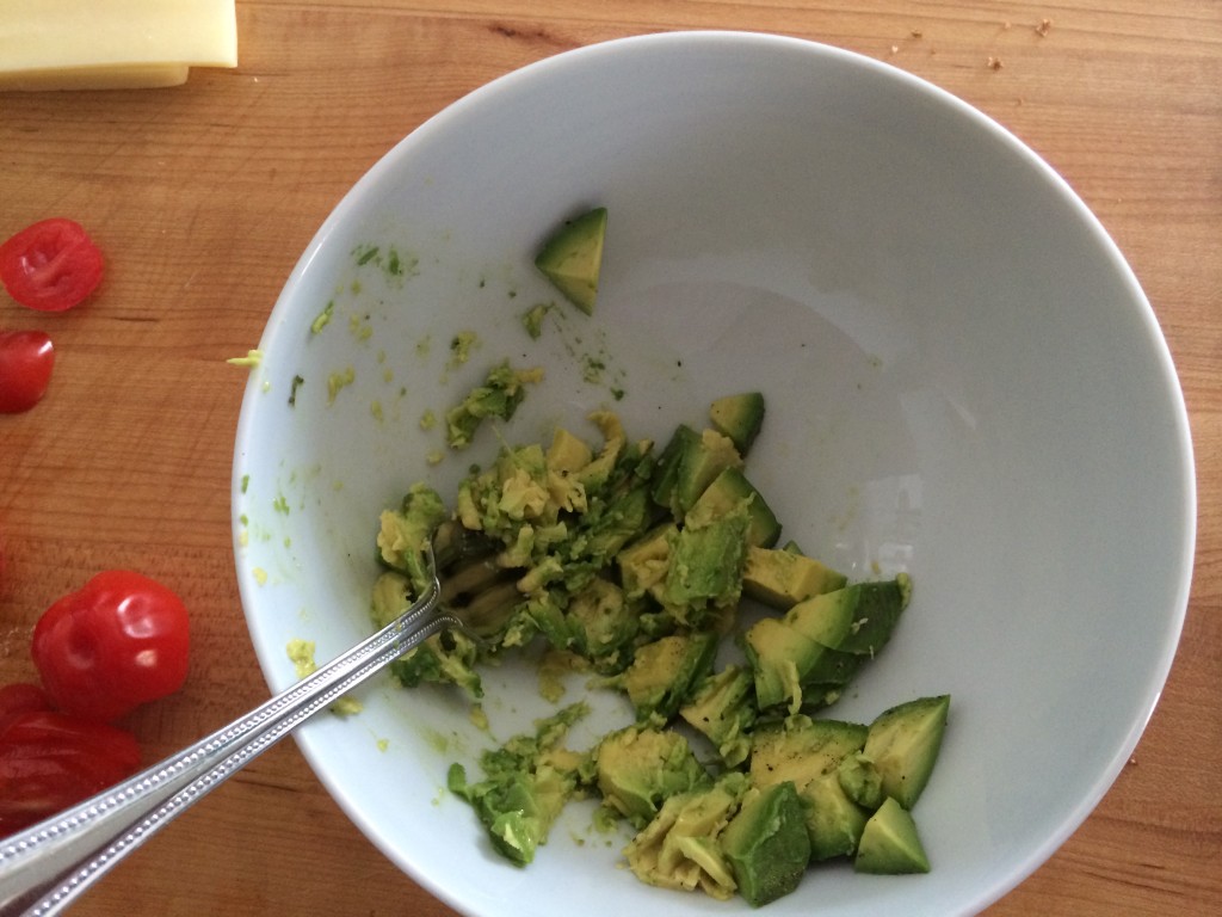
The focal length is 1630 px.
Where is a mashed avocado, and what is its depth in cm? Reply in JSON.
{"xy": [660, 646], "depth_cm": 31.0}
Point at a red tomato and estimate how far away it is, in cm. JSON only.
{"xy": [112, 646], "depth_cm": 30.6}
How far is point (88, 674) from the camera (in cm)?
31.1
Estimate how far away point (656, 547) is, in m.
0.313
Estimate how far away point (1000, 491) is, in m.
0.300
